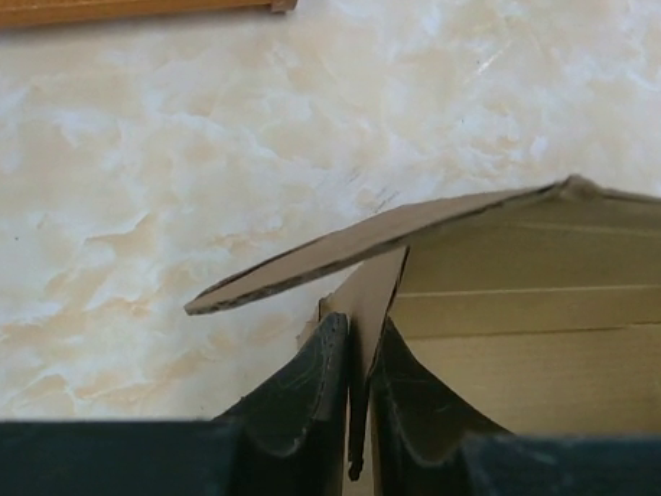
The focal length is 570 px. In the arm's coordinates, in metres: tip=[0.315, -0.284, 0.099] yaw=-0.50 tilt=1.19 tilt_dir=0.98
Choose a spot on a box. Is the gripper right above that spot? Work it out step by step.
Box: pixel (579, 307)
Going straight down, the gripper lands at: (313, 364)
Offset right in the image ≈ 0.098 m
Offset up in the image ≈ 0.019 m
Image right, in the arm's axes = (cos(yaw), sin(yaw)) = (cos(-0.50), sin(-0.50)) = (0.878, -0.479)
Image up, in the arm's axes = (-sin(yaw), cos(yaw)) = (0.479, 0.878)
Move = offset right * image right + offset up * image up = 0.098 * (0.878, -0.479) + 0.019 * (0.479, 0.878) = (0.095, -0.030) m
Target = tip + move = (0.315, -0.284) + (0.095, -0.030) = (0.410, -0.314) m
Distance to move = sqrt(0.095^2 + (-0.030)^2) = 0.100 m
Lined up (within 0.02 m)? 0.100 >= 0.02, so no
